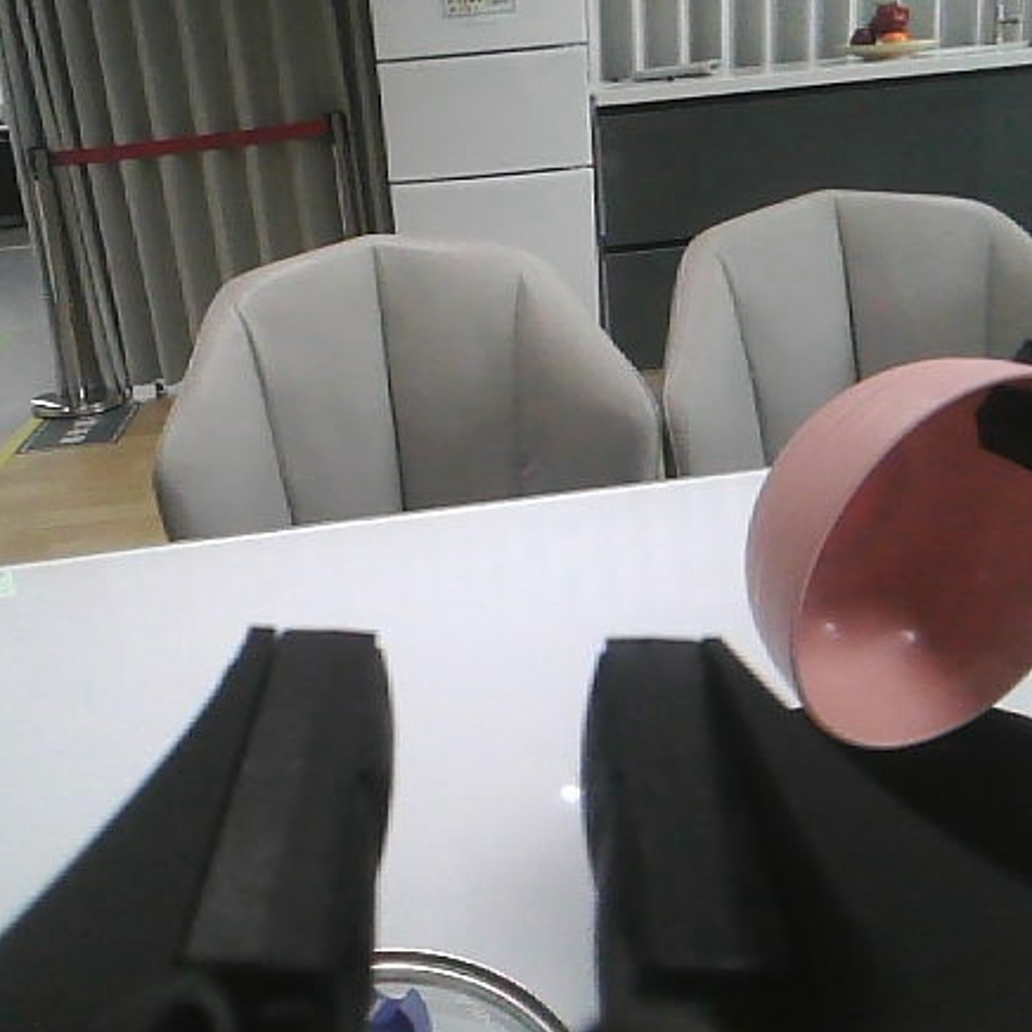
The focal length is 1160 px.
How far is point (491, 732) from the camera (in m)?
0.629
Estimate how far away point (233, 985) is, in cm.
7.4
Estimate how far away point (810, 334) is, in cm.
124.4
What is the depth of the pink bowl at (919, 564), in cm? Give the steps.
Physical size ~ 12.4 cm
Opposite edges: (927, 360), (927, 737)
Size in pixels = 737 - 360 = 377 px
Distance from the camera = focal length * physical size / size in pixels = 1160 * 12.4 / 377 = 38.2 cm
